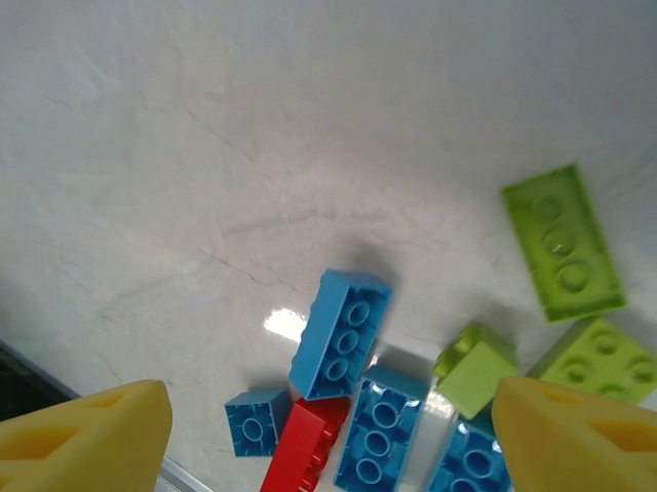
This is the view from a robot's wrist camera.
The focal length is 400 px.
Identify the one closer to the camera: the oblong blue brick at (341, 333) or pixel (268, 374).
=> The oblong blue brick at (341, 333) is closest.
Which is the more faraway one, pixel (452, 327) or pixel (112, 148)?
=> I'd go with pixel (112, 148).
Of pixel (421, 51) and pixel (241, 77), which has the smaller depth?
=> Pixel (421, 51), I think.
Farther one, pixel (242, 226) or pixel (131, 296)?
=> Pixel (131, 296) is further.
